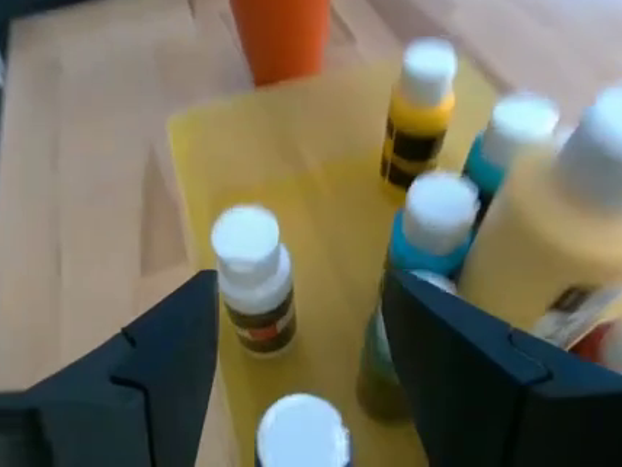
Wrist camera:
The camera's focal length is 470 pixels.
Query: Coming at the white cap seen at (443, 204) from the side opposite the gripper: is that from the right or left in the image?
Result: Right
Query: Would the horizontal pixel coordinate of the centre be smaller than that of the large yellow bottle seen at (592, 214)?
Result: Yes
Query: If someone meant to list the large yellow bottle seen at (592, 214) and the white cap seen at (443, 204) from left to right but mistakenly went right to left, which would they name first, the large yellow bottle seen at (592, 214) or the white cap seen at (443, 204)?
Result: The large yellow bottle
